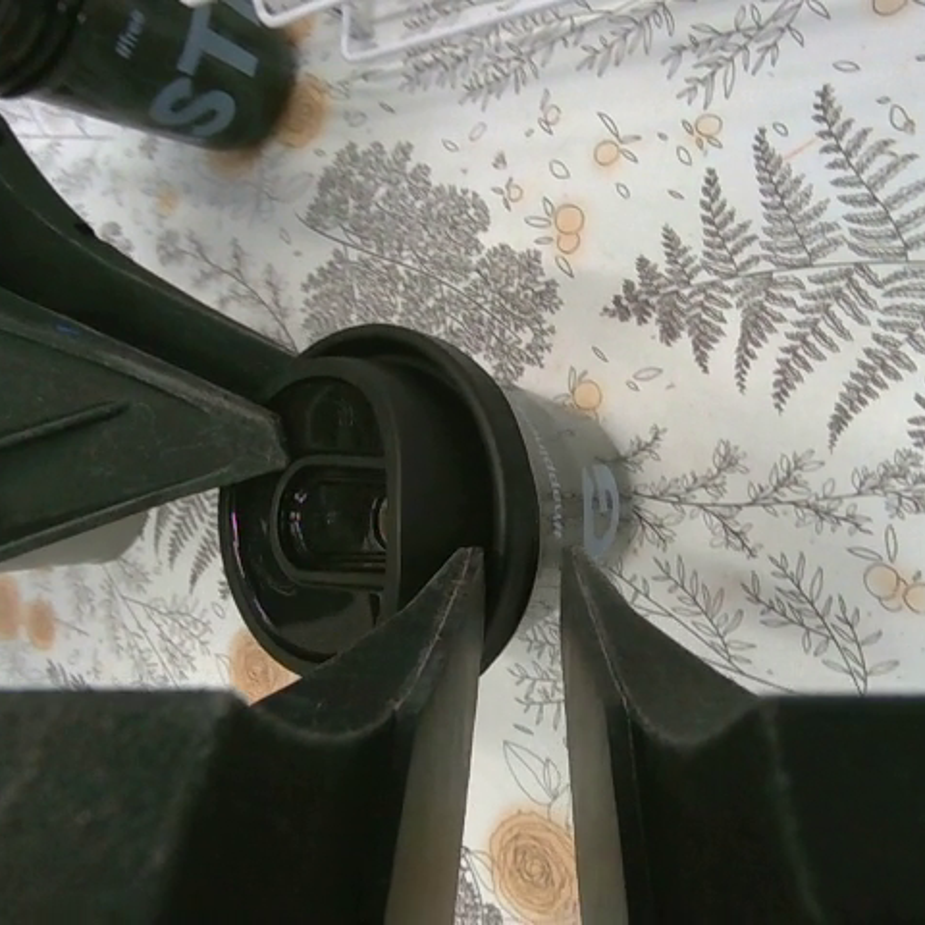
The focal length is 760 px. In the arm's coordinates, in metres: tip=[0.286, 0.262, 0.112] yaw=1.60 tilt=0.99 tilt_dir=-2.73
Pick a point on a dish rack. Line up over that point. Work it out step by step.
Dish rack: at (378, 27)
Going straight down, the gripper lands at: (524, 567)
Error right in the picture ~ -0.120 m
Error up in the picture ~ 0.196 m
Picture right, in the arm's axes = (cos(yaw), sin(yaw)) = (cos(1.60), sin(1.60)) = (-0.029, 1.000)
Picture up, in the arm's axes = (-sin(yaw), cos(yaw)) = (-1.000, -0.029)
Move = error right * picture right + error up * picture up = -0.120 * (-0.029, 1.000) + 0.196 * (-1.000, -0.029) = (-0.193, -0.126) m
New position = tip + move = (0.286, 0.262) + (-0.193, -0.126) = (0.093, 0.136) m
Length of the move = sqrt((-0.193)**2 + (-0.126)**2) = 0.230 m
Already lined up (within 0.02 m)? 0.230 >= 0.02, so no
